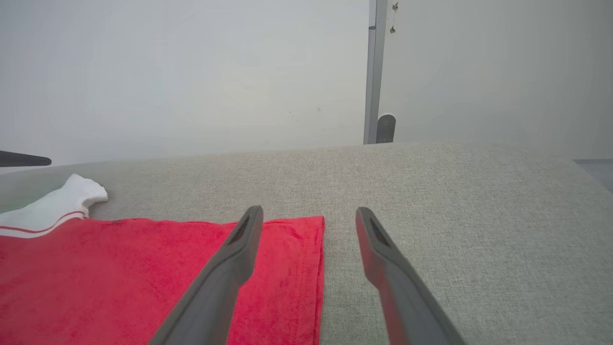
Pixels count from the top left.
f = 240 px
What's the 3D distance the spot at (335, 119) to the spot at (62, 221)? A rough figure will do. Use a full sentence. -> The 3D distance between the spot at (335, 119) and the spot at (62, 221) comes to 49 centimetres.
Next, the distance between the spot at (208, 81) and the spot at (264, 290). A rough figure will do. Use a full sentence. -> A string stretched from the spot at (208, 81) to the spot at (264, 290) would measure 46 centimetres.
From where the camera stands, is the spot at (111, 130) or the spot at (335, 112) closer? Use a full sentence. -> Between the spot at (111, 130) and the spot at (335, 112), the one that comes first in depth is the spot at (335, 112).
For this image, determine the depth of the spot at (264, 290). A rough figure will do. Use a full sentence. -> The spot at (264, 290) appears at a camera distance of 19 centimetres.
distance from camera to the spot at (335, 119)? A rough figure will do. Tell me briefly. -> The spot at (335, 119) is at a depth of 55 centimetres.
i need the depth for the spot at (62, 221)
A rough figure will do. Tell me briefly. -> The depth of the spot at (62, 221) is 28 centimetres.
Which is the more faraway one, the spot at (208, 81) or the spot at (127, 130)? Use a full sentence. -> From the camera's viewpoint, the farther of the spot at (208, 81) and the spot at (127, 130) is the spot at (127, 130).
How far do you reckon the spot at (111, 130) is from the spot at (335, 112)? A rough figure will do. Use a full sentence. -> A straight line from the spot at (111, 130) to the spot at (335, 112) would be 60 centimetres long.
